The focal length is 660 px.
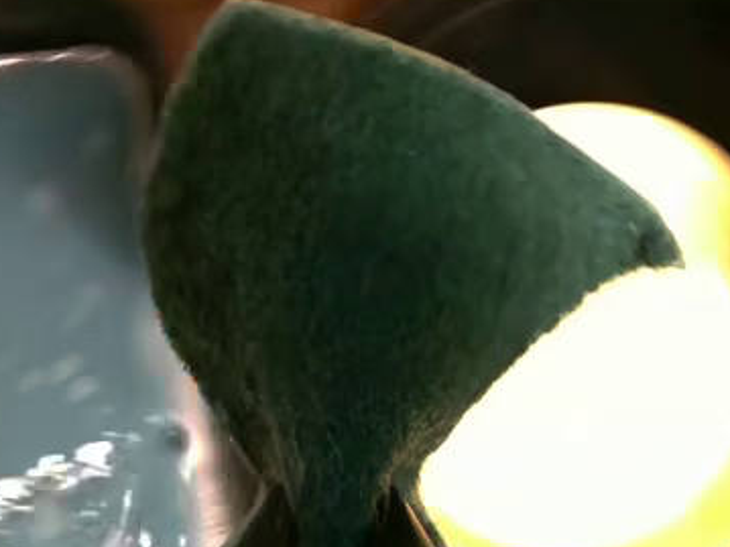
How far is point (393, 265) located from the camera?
0.277 feet

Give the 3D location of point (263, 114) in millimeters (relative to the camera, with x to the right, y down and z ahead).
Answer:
(-14, -22, 90)

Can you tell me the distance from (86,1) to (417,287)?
201 mm

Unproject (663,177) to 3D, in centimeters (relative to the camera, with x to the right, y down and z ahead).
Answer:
(12.3, -3.9, 27.9)

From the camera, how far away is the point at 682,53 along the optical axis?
0.287 m

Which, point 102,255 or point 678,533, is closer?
point 102,255

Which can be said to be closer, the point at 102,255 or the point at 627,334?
the point at 102,255

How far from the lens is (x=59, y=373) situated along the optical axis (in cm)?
21.2

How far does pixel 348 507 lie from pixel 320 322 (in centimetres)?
2.3

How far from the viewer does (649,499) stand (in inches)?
10.69

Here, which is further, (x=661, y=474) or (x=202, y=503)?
(x=661, y=474)

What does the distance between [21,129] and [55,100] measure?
0.015 meters

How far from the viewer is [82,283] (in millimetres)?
216

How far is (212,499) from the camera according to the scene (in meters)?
0.219

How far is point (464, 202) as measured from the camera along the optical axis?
0.085m

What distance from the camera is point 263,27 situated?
92 millimetres
